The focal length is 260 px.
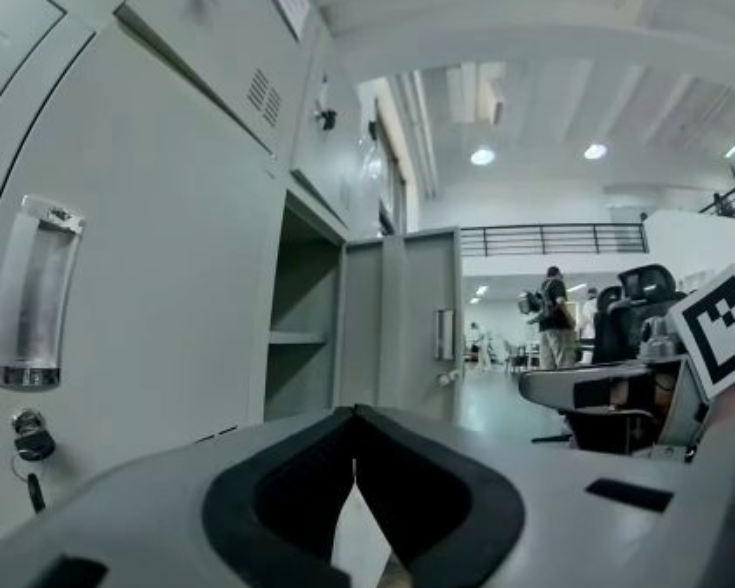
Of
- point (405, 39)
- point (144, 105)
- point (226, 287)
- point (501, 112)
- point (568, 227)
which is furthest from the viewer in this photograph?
point (568, 227)

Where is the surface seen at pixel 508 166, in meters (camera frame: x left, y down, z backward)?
(-3.429, -2.979, -5.578)

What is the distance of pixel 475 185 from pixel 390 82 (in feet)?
11.36

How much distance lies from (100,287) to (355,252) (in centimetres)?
49.0

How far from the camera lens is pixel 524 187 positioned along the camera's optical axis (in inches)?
220.81

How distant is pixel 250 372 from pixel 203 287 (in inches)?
4.82

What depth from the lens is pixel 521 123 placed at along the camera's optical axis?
424.2cm

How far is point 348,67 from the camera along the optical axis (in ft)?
4.18

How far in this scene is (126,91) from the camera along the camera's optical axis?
0.12 m

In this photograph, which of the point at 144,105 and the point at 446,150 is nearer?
the point at 144,105

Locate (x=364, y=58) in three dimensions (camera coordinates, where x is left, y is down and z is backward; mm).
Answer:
(-11, -1369, -1212)

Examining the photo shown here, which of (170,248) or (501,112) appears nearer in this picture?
(170,248)

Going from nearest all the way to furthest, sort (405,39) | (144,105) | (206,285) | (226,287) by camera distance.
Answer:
(144,105) < (206,285) < (226,287) < (405,39)

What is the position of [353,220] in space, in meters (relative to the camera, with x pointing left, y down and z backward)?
(0.032, -0.179, -0.626)

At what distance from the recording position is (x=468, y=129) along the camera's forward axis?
464.0 cm

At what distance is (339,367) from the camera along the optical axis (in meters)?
0.55

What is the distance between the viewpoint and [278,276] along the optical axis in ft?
2.22

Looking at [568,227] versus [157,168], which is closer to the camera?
[157,168]

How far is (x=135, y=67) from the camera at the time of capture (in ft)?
0.39

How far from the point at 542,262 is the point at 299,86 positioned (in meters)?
6.42

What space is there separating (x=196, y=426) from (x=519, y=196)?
7039 millimetres

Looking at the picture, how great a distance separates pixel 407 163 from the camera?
17.722ft

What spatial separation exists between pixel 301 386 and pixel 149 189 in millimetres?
546
